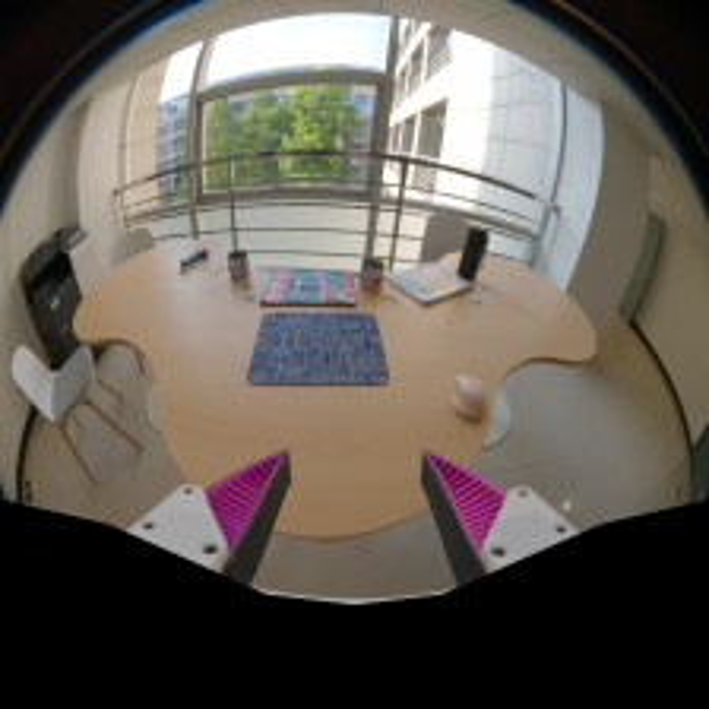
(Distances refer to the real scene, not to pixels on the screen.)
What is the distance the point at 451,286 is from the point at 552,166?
2.102m

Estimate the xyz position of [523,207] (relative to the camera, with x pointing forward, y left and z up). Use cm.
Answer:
(183.8, -148.9, 129.0)

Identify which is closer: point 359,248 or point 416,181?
point 416,181

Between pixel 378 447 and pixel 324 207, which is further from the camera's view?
pixel 324 207

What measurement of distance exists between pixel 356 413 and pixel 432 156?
84.60 inches

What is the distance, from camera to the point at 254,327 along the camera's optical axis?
2.247 ft

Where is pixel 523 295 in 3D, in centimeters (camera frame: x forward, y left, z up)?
(98.1, -70.3, 24.0)

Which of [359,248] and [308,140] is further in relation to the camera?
[359,248]

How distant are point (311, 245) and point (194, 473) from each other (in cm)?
207.7

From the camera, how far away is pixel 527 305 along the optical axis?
92.6 cm

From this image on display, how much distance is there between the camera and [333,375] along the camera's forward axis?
23.01 inches

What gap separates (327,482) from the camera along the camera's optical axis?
16.35 inches

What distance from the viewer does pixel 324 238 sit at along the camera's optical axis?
83.13 inches

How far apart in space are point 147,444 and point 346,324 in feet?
4.261

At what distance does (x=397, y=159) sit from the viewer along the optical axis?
1616 mm

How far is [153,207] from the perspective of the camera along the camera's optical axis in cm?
183.2

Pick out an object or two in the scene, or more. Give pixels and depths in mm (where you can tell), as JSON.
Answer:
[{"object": "small pale mouse", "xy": [470, 397], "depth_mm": 524}, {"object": "white chair", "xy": [58, 387]}, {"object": "round wooden table", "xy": [191, 365], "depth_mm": 568}, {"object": "railing", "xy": [318, 166], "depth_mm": 1722}, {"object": "dark patterned mouse mat", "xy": [318, 349], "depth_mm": 638}]

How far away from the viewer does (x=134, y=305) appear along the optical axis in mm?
731
